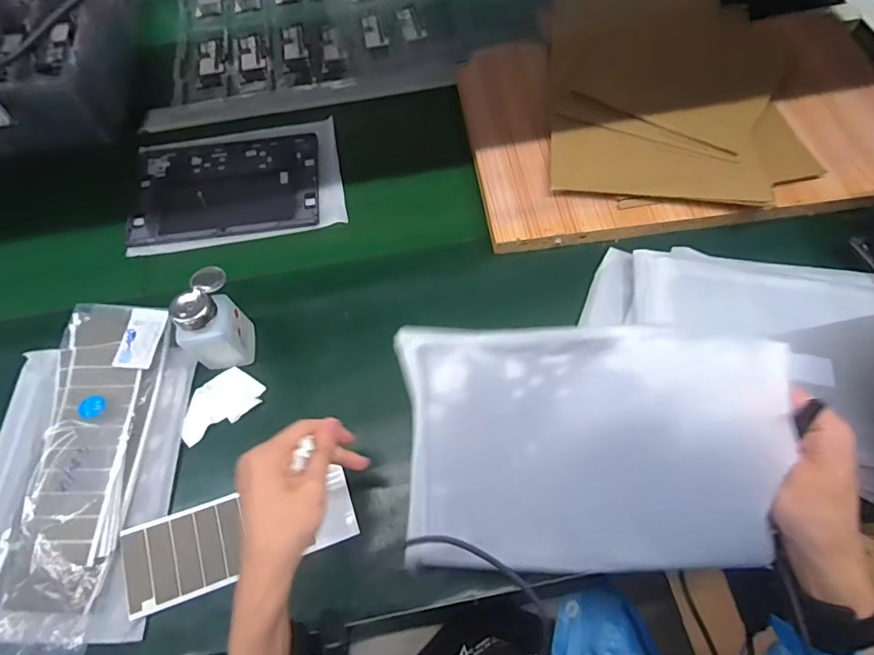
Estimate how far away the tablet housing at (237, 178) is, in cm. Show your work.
Edges: (128, 220), (343, 185)
Real span: about 30.4 cm
Span in the image = sqrt((343 - 128)^2 + (220 - 185)^2) = 218 px
Focal length: about 480 px
Depth = focal length * real span / span in the image = 480 * 30.4 / 218 = 66.9 cm
